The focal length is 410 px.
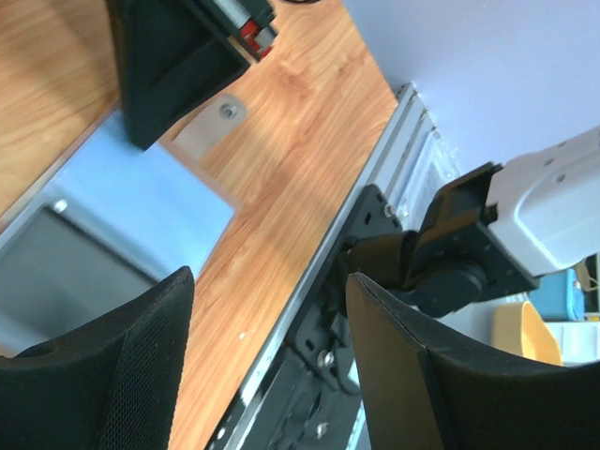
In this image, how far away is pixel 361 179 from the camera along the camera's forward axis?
42.1cm

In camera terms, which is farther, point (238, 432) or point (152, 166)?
point (238, 432)

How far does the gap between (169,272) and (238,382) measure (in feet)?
0.301

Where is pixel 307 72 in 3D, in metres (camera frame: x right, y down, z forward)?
(0.006, -0.144, 0.384)

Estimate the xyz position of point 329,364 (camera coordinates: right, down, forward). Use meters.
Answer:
(0.023, 0.109, 0.319)

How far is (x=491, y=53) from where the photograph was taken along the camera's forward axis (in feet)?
1.630

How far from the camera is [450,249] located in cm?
26.6

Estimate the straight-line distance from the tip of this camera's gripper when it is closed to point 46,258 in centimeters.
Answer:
11.3

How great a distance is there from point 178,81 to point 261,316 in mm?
167

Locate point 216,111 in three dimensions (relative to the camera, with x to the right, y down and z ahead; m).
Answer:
(-0.060, -0.080, 0.284)

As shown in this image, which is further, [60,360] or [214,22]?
[214,22]

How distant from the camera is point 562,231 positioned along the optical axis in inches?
9.06

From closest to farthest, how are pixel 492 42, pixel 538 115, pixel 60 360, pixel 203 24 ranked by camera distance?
pixel 60 360 < pixel 203 24 < pixel 492 42 < pixel 538 115

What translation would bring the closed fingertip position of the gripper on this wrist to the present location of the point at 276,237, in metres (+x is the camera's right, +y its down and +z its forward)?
(-0.008, -0.010, 0.166)

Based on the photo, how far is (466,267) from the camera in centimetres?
26.1

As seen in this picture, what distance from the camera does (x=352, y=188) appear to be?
0.407 m

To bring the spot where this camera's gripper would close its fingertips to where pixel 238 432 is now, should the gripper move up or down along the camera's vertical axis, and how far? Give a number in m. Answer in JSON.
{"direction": "down", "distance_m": 0.114}

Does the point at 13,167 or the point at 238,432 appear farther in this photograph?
the point at 238,432

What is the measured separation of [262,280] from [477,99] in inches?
16.17

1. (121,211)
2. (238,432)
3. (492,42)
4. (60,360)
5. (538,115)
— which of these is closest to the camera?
(60,360)

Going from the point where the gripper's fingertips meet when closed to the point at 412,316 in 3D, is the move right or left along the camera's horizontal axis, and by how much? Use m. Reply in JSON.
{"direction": "right", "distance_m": 0.038}

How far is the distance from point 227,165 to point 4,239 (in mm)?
152

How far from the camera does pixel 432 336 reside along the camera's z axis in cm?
8.8

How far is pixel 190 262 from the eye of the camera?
0.789 ft

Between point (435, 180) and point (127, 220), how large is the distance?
434 millimetres

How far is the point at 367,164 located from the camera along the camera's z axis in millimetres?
434
